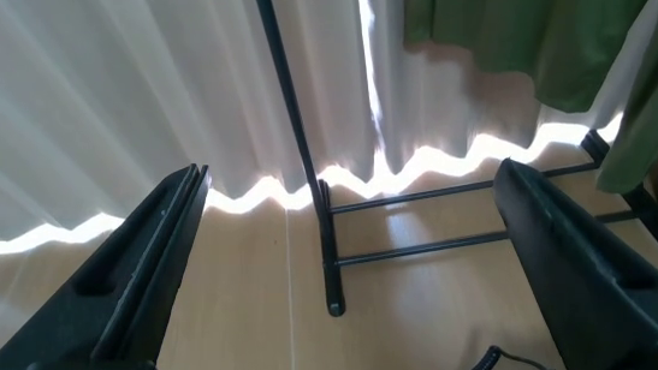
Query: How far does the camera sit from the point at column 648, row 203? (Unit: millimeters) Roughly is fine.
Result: Approximately 892 mm.
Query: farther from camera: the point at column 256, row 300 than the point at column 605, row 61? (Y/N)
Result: Y.
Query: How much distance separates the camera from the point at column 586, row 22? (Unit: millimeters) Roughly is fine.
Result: Approximately 542 mm.
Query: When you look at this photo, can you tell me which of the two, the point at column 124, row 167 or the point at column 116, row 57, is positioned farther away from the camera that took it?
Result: The point at column 124, row 167.
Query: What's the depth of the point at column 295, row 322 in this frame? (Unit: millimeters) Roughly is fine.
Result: Approximately 882 mm.
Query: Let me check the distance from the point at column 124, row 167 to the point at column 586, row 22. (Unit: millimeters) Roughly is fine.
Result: Approximately 1024 mm.
